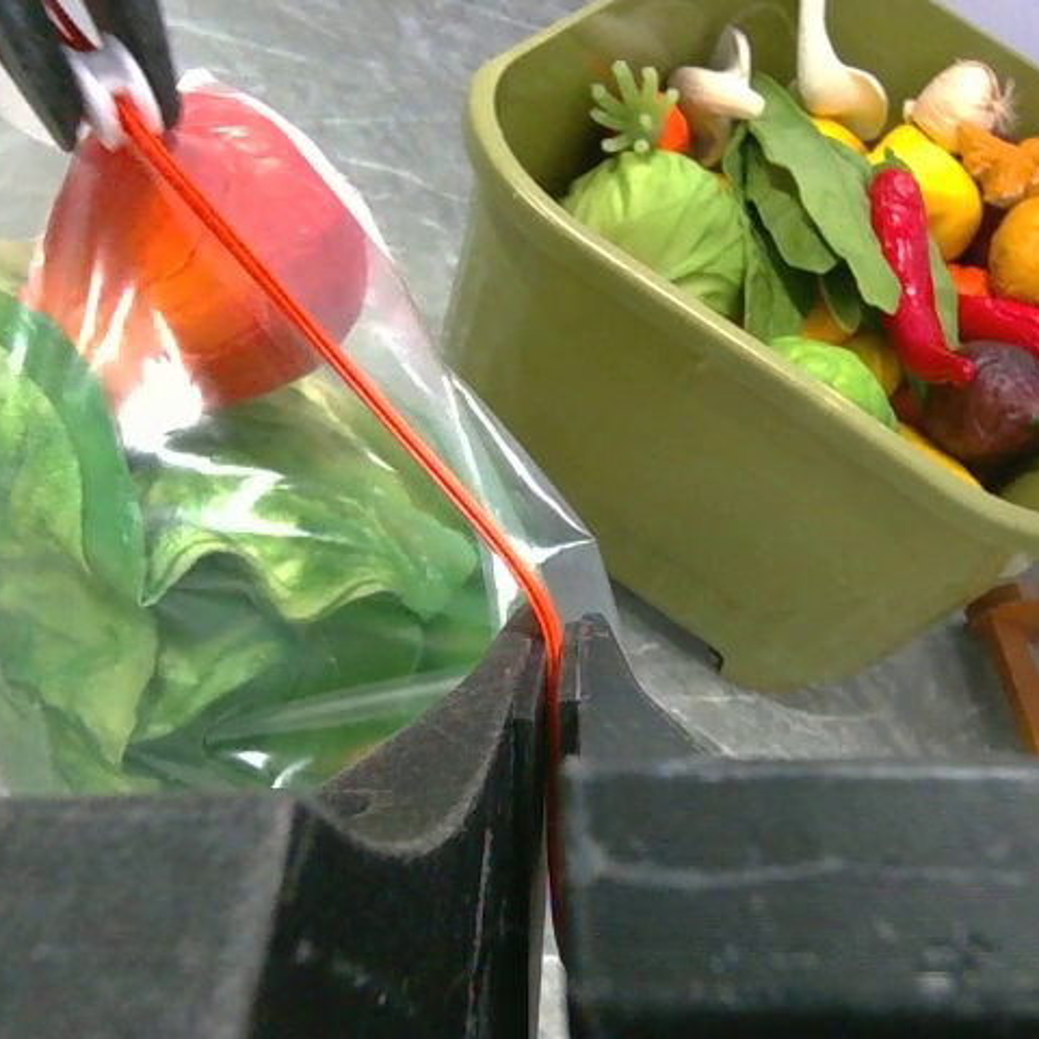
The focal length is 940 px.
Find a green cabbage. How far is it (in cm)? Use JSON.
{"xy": [648, 200], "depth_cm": 39.7}
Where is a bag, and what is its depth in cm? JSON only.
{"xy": [202, 585], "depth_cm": 14.9}
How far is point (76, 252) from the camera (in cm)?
15.7
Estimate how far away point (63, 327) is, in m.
0.155
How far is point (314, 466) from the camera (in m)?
0.158
